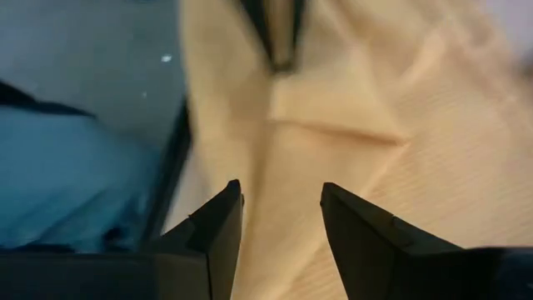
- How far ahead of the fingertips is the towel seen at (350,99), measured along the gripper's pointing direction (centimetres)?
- 10.7 centimetres or so.
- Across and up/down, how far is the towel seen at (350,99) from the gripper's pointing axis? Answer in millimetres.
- Move the gripper 53 millimetres to the right and 20 millimetres up.
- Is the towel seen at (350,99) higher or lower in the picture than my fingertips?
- The towel seen at (350,99) is higher in the picture.
